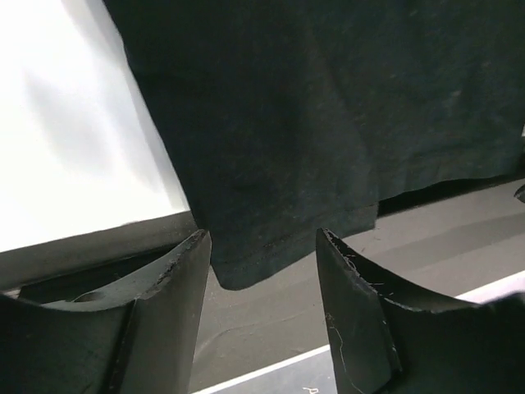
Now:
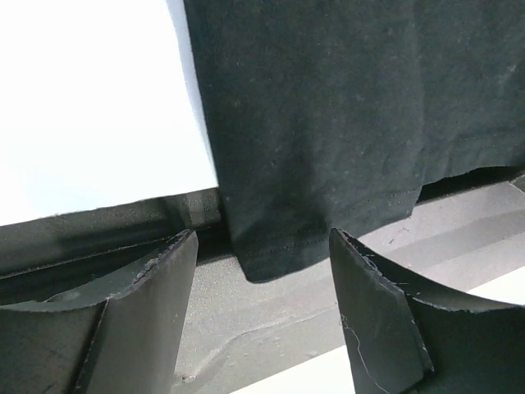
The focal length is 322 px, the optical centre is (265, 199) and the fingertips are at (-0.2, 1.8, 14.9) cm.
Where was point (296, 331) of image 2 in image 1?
[279, 329]
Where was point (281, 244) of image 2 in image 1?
[252, 257]
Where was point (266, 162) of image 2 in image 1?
[229, 188]
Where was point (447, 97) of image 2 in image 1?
[390, 124]
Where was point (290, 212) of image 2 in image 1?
[256, 229]
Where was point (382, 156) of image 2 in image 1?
[333, 178]
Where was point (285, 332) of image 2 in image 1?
[268, 329]
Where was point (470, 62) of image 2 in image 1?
[408, 93]
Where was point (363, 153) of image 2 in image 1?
[315, 177]
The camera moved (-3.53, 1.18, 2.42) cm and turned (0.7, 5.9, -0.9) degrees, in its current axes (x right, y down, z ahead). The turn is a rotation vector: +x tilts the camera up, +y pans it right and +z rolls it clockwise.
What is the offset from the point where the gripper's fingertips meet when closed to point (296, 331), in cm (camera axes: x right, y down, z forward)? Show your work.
In image 1: (279, 329)
Lens distortion: small
Without the rotation = (279, 329) rotated by (-0.7, -5.9, 0.9) degrees = (244, 334)
Disparity in x = 244 - 296 = -52 px
Pixels from centre = 244 - 265 = -21 px
Depth = (focal length * move right - pixels from centre * move ahead) / disparity = (322 * (-3.53) - (-21) * 2.42) / (-52) = (-1136.66 - (-50.82)) / (-52) = -1085.84 / (-52) = 20.9 cm
Right of the camera = (x - centre x) * depth / focal length = (296 - 265) * 20.9 / 322 = 2.0 cm
Down from the camera = (y - centre y) * depth / focal length = (331 - 199) * 20.9 / 322 = 8.6 cm
Offset = (right, down, depth) - fingertips = (2.0, 8.6, 20.9) - (-0.2, 1.8, 14.9) = (2.2, 6.8, 6.0) cm
Would the fingertips close on that exact spot? no
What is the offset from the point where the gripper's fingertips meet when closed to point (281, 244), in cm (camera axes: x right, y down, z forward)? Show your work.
In image 1: (252, 257)
Lens distortion: small
Without the rotation = (252, 257) rotated by (-0.7, -5.9, 0.9) degrees = (218, 261)
Disparity in x = 218 - 281 = -63 px
Pixels from centre = 218 - 265 = -47 px
Depth = (focal length * move right - pixels from centre * move ahead) / disparity = (322 * (-3.53) - (-47) * 2.42) / (-63) = (-1136.66 - (-113.74)) / (-63) = -1022.92 / (-63) = 16.2 cm
Right of the camera = (x - centre x) * depth / focal length = (281 - 265) * 16.2 / 322 = 0.8 cm
Down from the camera = (y - centre y) * depth / focal length = (244 - 199) * 16.2 / 322 = 2.3 cm
Offset = (right, down, depth) - fingertips = (0.8, 2.3, 16.2) - (-0.2, 1.8, 14.9) = (1.0, 0.5, 1.3) cm
Would the fingertips close on that exact spot? maybe
